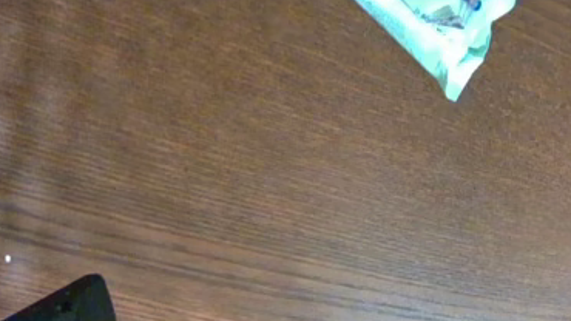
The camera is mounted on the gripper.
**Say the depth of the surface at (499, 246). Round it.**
10 inches.

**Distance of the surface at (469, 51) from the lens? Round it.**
8 inches.

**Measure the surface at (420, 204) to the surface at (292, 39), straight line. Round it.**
4 inches.

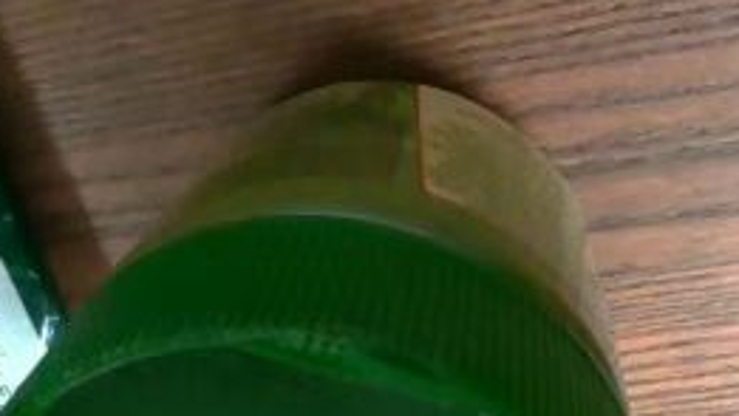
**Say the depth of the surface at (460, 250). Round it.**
4 inches.

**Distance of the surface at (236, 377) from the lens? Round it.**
3 inches.

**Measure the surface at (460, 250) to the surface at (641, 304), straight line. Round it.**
3 inches.

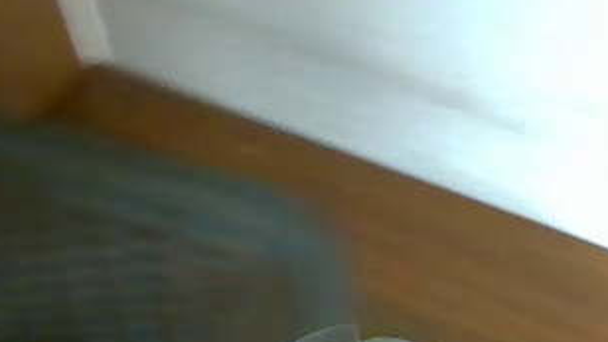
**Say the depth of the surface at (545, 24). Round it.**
20 inches.

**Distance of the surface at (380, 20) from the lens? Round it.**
23 inches.

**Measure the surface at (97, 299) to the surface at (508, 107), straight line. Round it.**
15 inches.

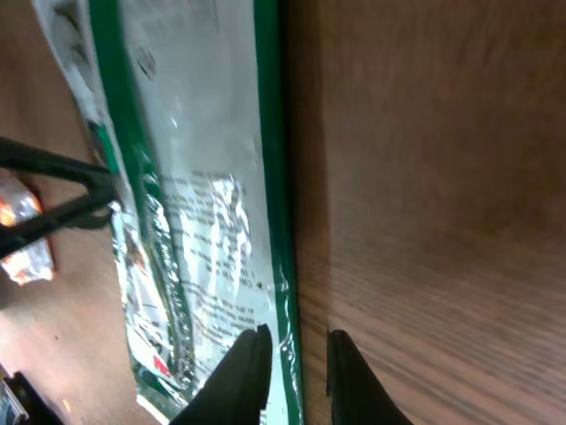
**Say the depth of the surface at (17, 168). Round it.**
7 inches.

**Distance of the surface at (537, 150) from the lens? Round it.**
3 inches.

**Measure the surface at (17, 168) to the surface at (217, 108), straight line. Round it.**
4 inches.

